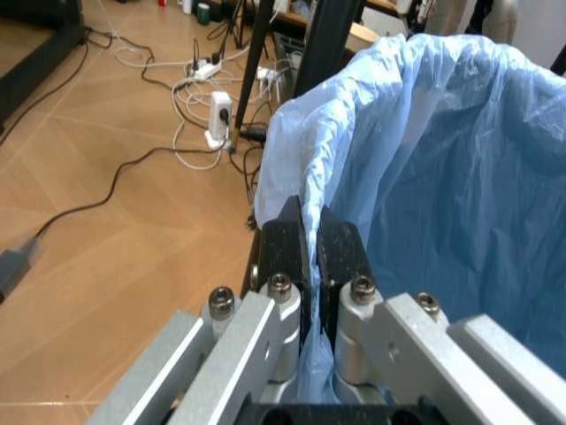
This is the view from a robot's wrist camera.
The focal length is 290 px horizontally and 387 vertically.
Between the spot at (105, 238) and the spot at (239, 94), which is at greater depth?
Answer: My answer is the spot at (239, 94).
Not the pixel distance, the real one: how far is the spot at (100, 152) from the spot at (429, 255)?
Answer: Looks like 43.4 inches.
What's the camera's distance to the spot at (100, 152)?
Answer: About 39.3 inches from the camera.
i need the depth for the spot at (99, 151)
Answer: Close to 39.4 inches.
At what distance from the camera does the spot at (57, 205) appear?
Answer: Estimated at 32.4 inches.
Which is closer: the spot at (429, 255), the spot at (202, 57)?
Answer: The spot at (429, 255), by the look of it.
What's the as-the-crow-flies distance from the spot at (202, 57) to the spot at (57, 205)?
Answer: My estimate is 44.9 inches.
